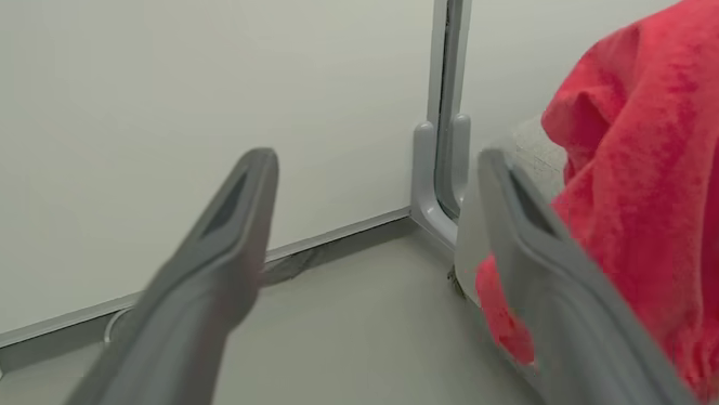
**Question:** Pick the farther one: pixel (487,64) or pixel (420,365).
**Answer:** Pixel (487,64).

**Question:** how far is it pixel (515,114) to pixel (428,343)
(in millimeters)
**Answer:** Around 456 mm.

**Question:** the depth at pixel (428,343) in millimeters?
**Answer:** I'd say 800 mm.

